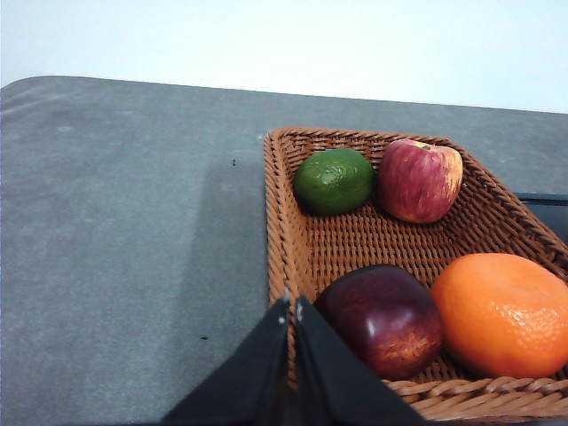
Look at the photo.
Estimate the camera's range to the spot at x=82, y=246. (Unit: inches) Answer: approximately 12.5 in
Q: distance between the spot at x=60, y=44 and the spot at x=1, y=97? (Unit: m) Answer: approximately 0.138 m
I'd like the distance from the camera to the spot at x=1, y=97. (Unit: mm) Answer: approximately 567 mm
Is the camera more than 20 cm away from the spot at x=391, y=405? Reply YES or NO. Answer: NO
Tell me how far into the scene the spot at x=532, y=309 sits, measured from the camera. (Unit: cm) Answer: approximately 20.5 cm
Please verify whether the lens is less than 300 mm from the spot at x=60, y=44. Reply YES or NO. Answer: NO
